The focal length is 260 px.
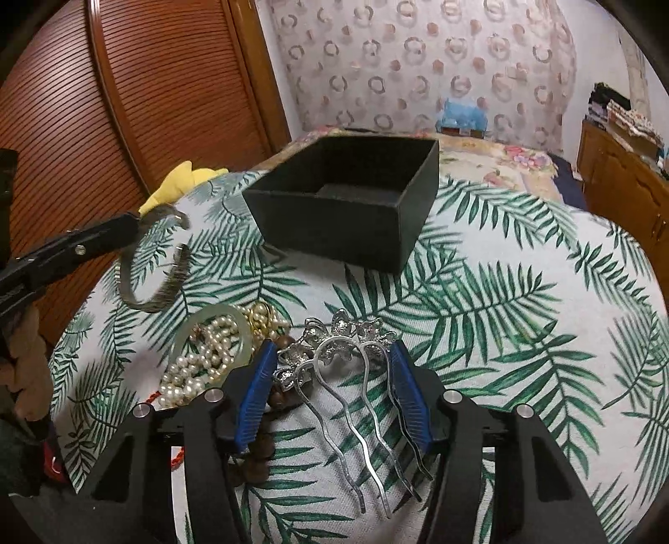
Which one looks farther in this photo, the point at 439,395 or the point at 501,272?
the point at 501,272

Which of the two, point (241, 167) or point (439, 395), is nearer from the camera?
point (439, 395)

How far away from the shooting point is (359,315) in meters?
0.158

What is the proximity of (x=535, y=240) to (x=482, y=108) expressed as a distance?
1899 millimetres

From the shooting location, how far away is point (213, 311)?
17.7 cm

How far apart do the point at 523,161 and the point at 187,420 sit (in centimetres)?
133.6

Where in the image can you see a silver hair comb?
(340, 326)

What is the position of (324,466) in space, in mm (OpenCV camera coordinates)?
(-4, 89, 102)

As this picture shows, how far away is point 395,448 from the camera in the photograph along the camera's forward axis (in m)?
0.102

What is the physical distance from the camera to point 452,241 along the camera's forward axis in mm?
184

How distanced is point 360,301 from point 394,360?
0.200 feet

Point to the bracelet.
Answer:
[154, 268]

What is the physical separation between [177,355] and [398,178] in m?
0.249

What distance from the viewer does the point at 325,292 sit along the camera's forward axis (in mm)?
177

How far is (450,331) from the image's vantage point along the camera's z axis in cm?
13.7

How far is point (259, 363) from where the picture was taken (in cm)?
9.7

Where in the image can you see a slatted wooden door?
[125,104]

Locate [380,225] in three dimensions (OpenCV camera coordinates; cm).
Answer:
(2.7, -3.3, 14.4)

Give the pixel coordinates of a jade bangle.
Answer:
(247,330)

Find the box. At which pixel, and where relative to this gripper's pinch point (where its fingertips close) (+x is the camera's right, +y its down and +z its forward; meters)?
(346, 201), offset (0.007, -0.083, 0.013)

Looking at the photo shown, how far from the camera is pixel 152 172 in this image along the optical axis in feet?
2.415

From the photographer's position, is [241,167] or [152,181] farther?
[241,167]
